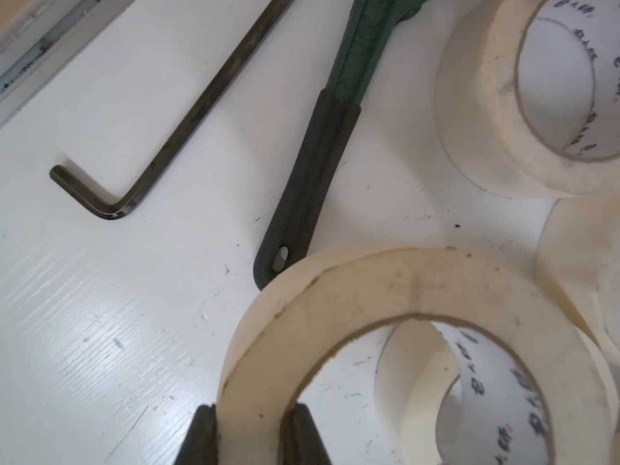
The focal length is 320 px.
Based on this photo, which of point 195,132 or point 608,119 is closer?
point 195,132

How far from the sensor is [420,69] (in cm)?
19.7

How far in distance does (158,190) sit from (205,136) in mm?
39

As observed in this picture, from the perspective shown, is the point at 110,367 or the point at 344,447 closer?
the point at 110,367

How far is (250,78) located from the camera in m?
0.176

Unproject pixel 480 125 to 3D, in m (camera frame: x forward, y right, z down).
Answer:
(0.174, 0.080, -0.049)

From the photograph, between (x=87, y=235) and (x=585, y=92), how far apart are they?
11.78 inches

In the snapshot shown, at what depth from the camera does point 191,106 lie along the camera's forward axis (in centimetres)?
16.9

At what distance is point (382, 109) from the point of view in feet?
0.636

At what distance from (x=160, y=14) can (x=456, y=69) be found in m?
0.158

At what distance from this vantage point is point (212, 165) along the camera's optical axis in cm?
17.5

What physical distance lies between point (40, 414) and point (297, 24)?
0.853 ft

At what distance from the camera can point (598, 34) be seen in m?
0.208

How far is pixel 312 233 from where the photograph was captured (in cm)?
18.1

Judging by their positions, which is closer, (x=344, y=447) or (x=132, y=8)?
(x=132, y=8)

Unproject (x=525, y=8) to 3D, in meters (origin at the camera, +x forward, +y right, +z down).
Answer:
(0.168, 0.095, -0.095)

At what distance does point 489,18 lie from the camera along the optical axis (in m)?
0.170
